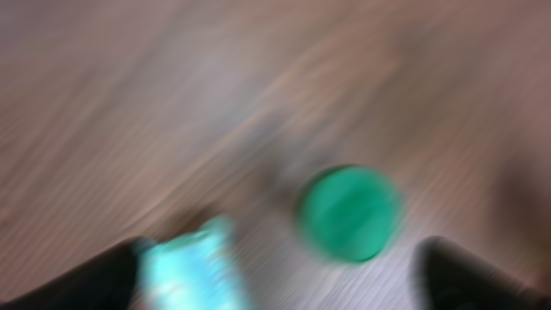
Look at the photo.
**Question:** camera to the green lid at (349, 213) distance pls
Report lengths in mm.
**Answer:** 189

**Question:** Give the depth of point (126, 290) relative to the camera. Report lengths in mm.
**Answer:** 84

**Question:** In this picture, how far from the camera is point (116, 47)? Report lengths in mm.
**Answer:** 248

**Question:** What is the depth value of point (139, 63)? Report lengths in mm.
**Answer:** 251

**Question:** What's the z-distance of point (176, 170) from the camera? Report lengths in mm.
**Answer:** 254

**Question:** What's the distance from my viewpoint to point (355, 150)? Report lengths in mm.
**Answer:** 276

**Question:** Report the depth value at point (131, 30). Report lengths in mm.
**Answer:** 250

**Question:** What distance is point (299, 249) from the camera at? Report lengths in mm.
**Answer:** 269

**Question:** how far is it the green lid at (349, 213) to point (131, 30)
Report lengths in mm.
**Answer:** 244

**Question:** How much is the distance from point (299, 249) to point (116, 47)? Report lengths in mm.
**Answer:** 250

